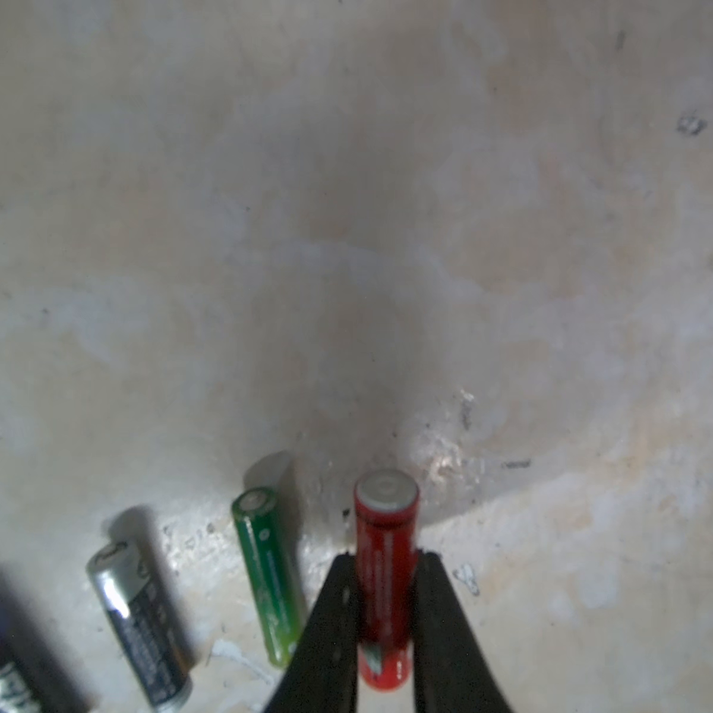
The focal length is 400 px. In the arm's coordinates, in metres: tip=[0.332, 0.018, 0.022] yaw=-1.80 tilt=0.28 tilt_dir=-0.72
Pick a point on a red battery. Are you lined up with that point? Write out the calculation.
Red battery: at (385, 592)
Spot straight below the gripper: (387, 582)
Gap right in the image ≈ -0.003 m
Gap up in the image ≈ 0.009 m (measured parallel to the ground, though from here the point appears below the landing spot)
Image right, in the arm's axes = (cos(yaw), sin(yaw)) = (cos(-1.80), sin(-1.80)) = (-0.227, -0.974)
Image up, in the arm's axes = (-sin(yaw), cos(yaw)) = (0.974, -0.227)
Move = gap right × image right + gap up × image up = -0.003 × (-0.227, -0.974) + 0.009 × (0.974, -0.227) = (0.009, 0.001) m
New position = tip + move = (0.332, 0.018) + (0.009, 0.001) = (0.341, 0.019) m
Distance to move = √(0.009² + 0.001²) = 0.009 m
Lined up (within 0.02 m)? 0.009 < 0.02, so yes
